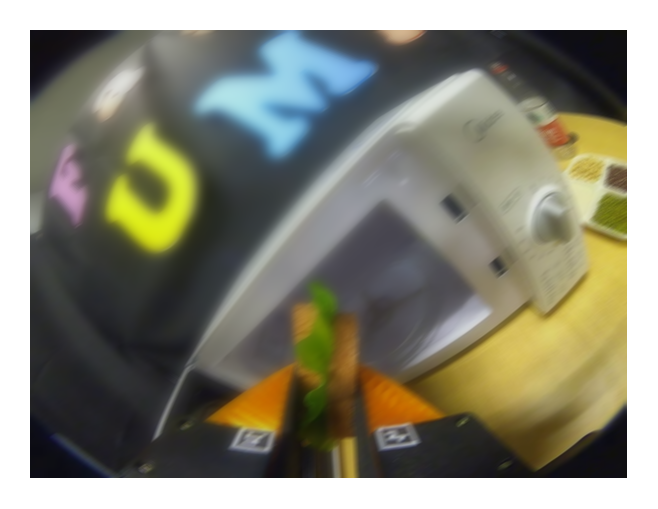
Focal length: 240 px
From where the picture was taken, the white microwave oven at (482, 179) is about 0.11 m away.
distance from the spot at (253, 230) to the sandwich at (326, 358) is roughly 0.42 m
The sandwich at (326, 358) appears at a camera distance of 0.12 m.
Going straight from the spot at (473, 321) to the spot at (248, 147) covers 0.50 m.
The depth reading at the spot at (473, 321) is 0.20 m.
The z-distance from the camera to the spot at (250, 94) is 0.38 m.
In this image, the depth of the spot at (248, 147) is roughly 0.42 m.
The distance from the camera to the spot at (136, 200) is 0.45 m.
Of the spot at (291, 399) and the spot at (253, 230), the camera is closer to the spot at (291, 399).
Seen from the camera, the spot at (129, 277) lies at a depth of 0.52 m.
